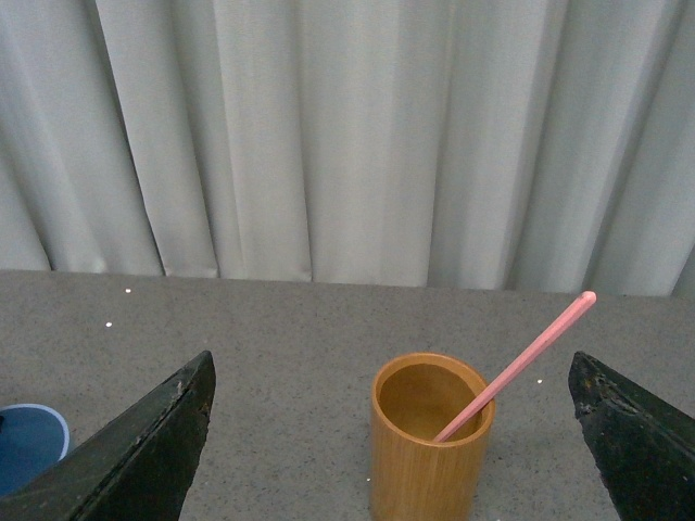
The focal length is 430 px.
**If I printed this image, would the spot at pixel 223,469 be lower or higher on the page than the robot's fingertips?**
The spot at pixel 223,469 is lower in the image.

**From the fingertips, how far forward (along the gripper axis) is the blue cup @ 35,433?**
Looking down the gripper's axis, the fingertips are behind the blue cup @ 35,433 by 12.7cm.

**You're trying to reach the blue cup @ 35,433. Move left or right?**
The side of the gripper that the blue cup @ 35,433 is on is the left.

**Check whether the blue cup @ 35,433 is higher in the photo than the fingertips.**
No.

